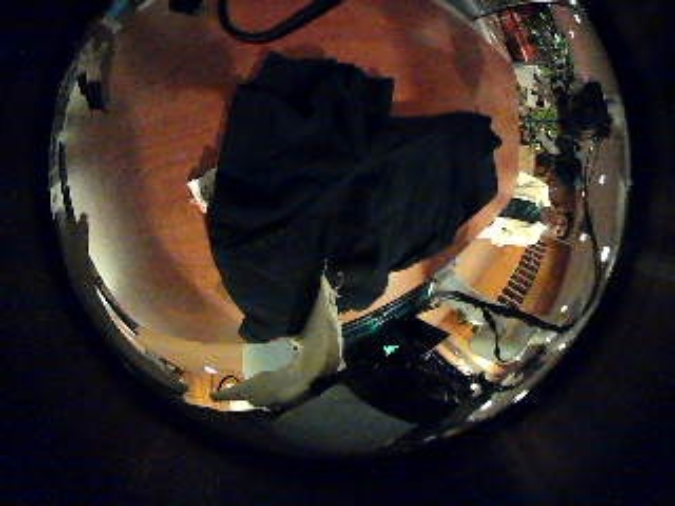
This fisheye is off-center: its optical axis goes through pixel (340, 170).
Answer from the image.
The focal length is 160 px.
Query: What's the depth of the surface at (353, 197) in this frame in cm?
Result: Looks like 15.9 centimeters.
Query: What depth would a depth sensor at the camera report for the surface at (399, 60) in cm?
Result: Looks like 18.1 centimeters.
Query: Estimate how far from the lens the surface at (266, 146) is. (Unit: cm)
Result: The camera is 12.7 centimeters from the surface at (266, 146).
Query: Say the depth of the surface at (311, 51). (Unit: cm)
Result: Close to 14.3 centimeters.
